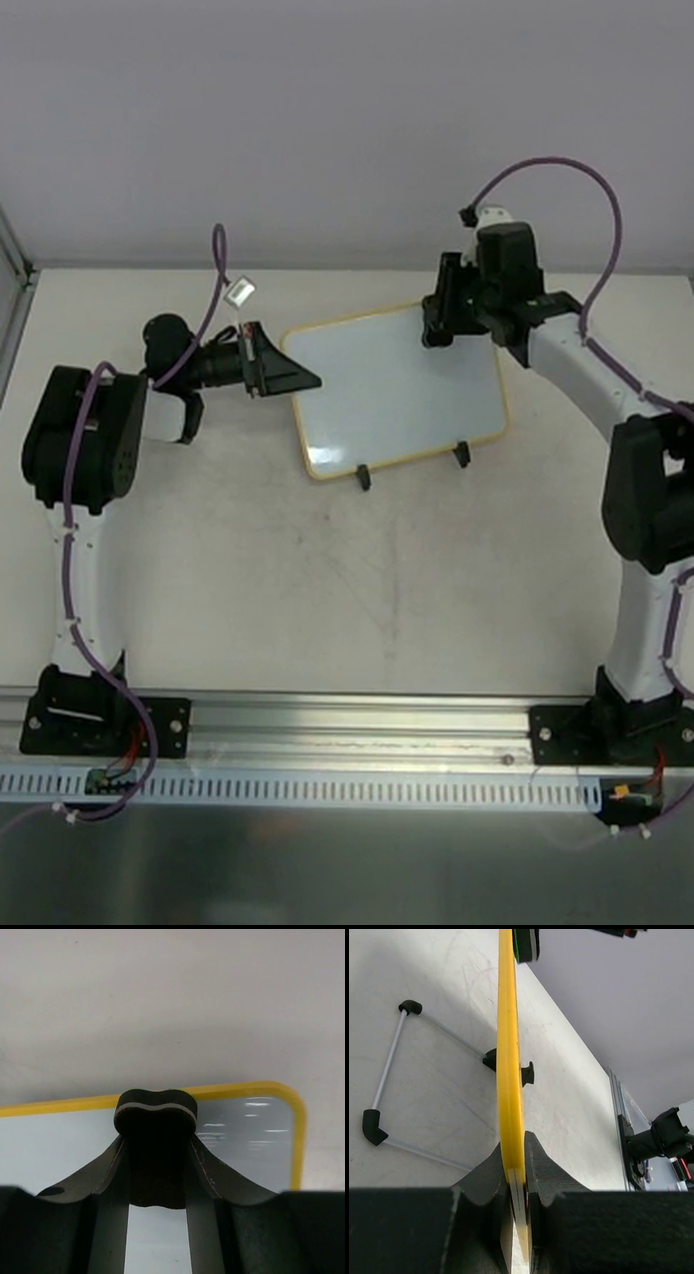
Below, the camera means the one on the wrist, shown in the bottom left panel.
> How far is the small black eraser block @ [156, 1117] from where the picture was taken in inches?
5.3 in
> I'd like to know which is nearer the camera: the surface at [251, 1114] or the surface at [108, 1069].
The surface at [251, 1114]
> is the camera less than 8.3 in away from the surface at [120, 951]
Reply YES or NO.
NO
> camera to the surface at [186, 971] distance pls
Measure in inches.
12.4 in
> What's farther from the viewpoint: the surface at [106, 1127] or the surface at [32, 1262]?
The surface at [106, 1127]
